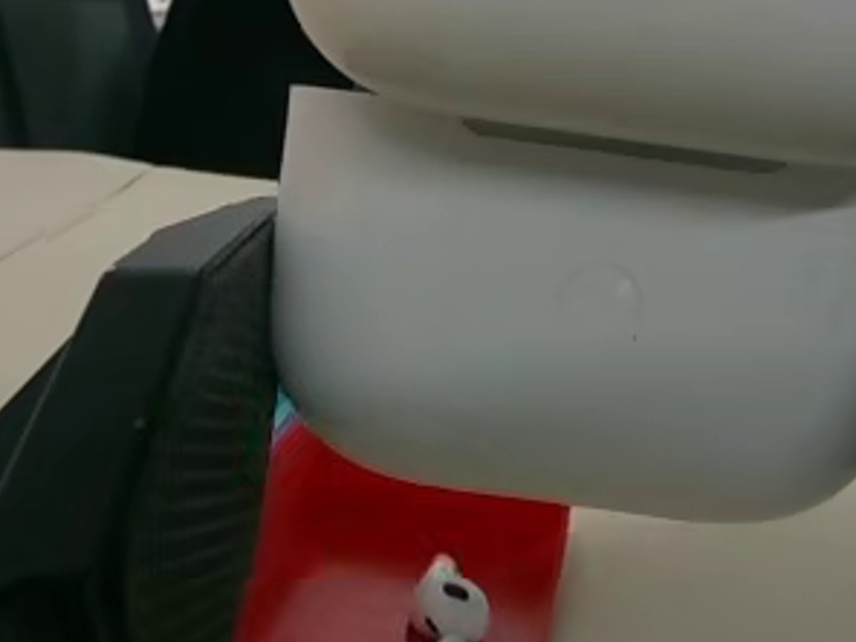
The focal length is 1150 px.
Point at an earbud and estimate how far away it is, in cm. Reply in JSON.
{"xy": [446, 602], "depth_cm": 25.8}
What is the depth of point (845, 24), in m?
0.08
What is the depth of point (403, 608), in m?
0.28
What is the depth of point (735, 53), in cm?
7.7
